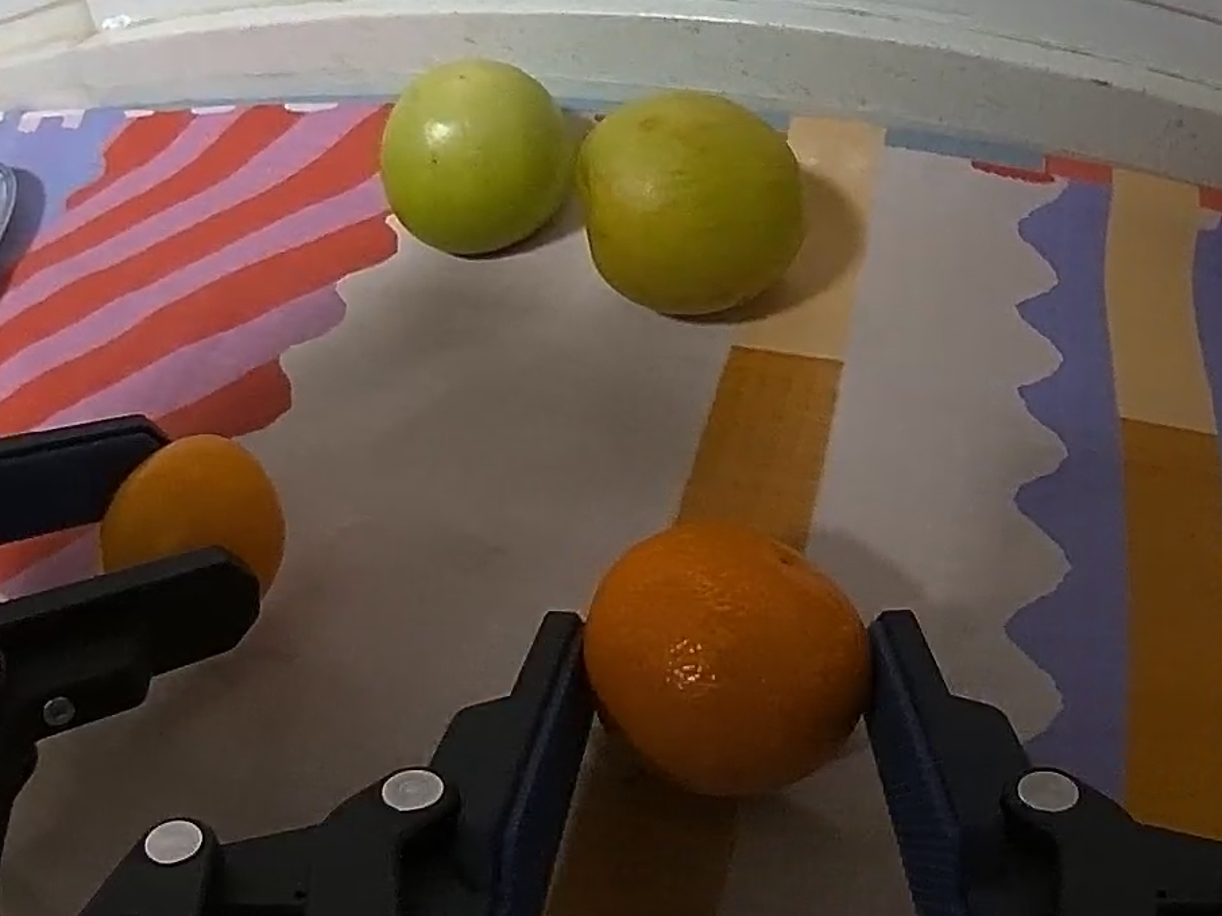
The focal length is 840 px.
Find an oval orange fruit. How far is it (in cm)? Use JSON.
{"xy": [727, 653], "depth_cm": 10.0}
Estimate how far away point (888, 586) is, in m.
0.145
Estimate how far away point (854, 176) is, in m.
0.207
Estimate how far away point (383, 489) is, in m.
0.159
